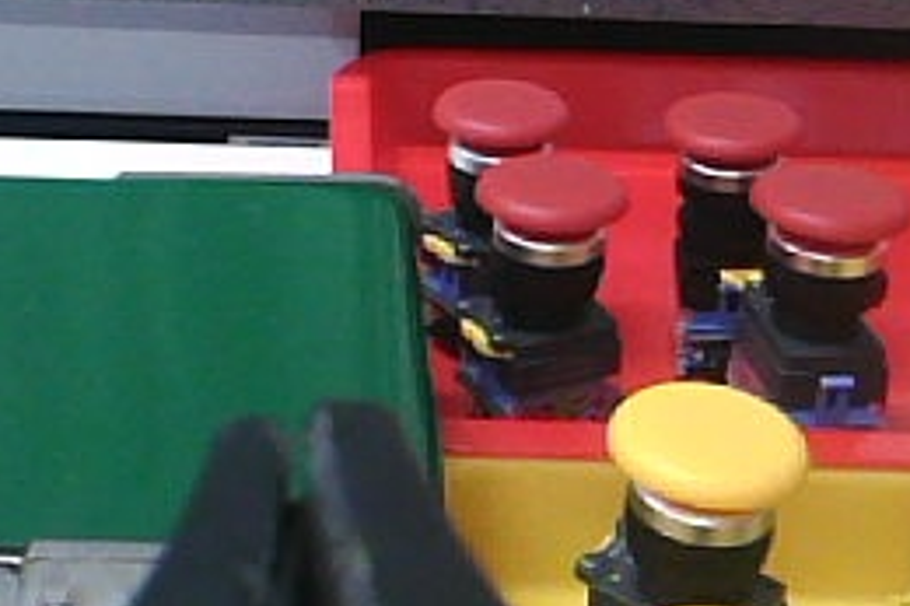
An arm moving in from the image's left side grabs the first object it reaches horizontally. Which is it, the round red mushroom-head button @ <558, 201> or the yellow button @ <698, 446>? The round red mushroom-head button
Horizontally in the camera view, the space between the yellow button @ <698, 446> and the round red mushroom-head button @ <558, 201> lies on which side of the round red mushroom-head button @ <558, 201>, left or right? Right
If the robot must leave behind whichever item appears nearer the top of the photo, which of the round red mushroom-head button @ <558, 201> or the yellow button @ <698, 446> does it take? The yellow button
